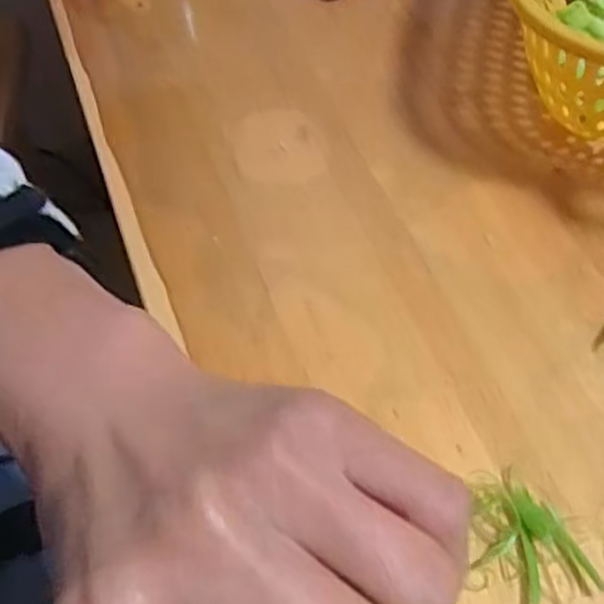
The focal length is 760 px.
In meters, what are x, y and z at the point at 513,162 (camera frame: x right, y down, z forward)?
(0.113, -0.075, 0.389)

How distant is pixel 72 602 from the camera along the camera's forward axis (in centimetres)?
15.6

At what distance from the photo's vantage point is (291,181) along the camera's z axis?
1.284 ft

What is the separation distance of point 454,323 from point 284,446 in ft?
0.603

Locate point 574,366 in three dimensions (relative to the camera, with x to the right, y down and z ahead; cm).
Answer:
(11.9, 2.7, 32.6)

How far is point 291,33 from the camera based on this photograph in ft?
1.491

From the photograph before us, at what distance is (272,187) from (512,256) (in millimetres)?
127

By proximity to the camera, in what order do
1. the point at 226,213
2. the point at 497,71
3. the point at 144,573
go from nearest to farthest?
1. the point at 144,573
2. the point at 226,213
3. the point at 497,71

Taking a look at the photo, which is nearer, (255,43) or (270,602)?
(270,602)

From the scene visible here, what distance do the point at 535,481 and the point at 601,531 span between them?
0.029 metres

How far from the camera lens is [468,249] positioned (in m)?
0.360

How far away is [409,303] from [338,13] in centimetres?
21.8

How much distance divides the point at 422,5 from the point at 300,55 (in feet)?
0.298

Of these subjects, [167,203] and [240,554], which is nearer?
[240,554]

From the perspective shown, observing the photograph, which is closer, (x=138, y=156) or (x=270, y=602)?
(x=270, y=602)

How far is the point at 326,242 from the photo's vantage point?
369mm

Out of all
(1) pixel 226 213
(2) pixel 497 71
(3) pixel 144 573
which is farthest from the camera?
(2) pixel 497 71

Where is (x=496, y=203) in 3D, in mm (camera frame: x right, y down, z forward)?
(99, -51, 374)

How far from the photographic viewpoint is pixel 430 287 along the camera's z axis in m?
0.354

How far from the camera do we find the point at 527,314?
339 mm

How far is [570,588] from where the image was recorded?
11.04 inches

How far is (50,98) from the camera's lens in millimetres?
1103

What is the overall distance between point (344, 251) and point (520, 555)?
15.5 cm
